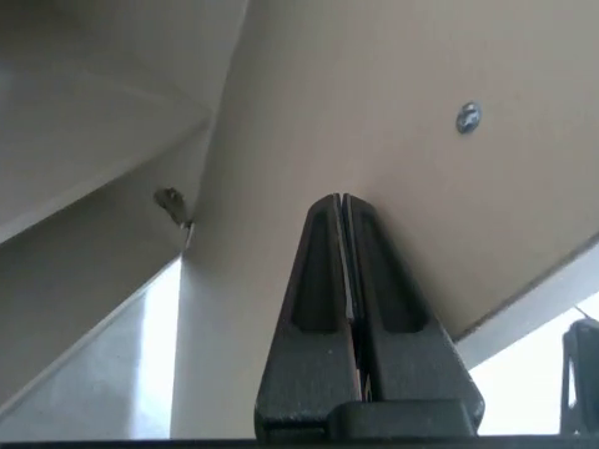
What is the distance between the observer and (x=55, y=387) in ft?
2.001

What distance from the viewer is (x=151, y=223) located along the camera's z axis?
670 millimetres

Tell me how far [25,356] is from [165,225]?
0.261m

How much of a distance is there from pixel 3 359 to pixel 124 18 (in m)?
0.424

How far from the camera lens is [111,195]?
0.661m

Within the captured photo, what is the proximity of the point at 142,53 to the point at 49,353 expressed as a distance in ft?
1.269

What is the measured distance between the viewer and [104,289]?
58.5 cm

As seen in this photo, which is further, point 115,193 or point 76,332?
point 115,193

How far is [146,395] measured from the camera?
2.125 feet

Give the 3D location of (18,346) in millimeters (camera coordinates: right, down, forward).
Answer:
(-344, 149, 501)

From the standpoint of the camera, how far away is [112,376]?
25.47 inches

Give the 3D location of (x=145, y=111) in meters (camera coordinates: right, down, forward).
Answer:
(-0.168, -0.123, 0.448)

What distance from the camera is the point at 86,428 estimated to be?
591mm

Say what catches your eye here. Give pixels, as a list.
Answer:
- screw (469, 119)

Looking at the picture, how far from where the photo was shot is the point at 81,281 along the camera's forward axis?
578 millimetres
